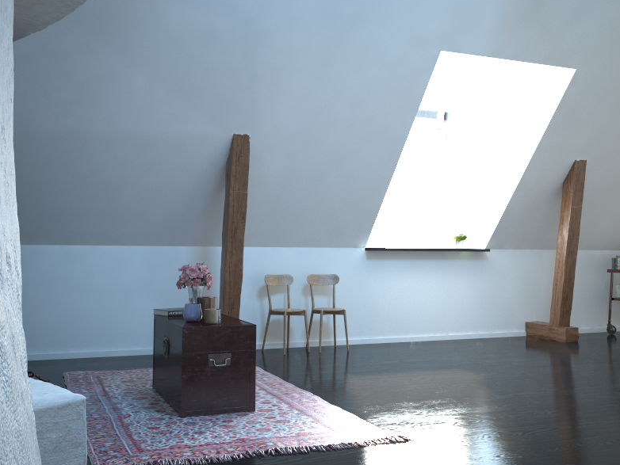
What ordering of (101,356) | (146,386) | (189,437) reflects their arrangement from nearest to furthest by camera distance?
(189,437) < (146,386) < (101,356)

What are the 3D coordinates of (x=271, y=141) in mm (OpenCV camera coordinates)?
(-322, -766, 5887)

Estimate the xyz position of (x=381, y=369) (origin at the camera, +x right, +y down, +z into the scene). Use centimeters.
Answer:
(56, 106, 548)

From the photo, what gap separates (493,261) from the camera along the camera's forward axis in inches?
300

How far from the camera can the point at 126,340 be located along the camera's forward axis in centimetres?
615

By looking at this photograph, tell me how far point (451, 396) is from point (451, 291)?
3.02 meters

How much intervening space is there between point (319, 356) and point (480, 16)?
3.17m

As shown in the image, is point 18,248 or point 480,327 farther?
point 480,327

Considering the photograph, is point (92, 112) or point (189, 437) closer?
point (189, 437)

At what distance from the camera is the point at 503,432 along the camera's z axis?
357cm

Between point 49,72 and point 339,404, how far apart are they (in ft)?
10.0

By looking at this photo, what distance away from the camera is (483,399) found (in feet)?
14.3

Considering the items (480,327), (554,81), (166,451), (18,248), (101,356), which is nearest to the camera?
(18,248)

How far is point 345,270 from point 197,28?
9.48ft

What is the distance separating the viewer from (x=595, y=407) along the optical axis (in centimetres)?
416

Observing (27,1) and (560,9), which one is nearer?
(27,1)

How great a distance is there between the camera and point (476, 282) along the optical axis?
7.52m

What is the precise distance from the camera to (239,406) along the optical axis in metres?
4.00

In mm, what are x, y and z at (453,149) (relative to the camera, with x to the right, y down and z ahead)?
(2759, -1596, 13392)

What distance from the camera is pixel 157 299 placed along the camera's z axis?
6259 millimetres

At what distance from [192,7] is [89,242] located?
88.9 inches

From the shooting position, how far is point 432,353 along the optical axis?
6348 millimetres

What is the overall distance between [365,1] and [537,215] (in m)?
3.34
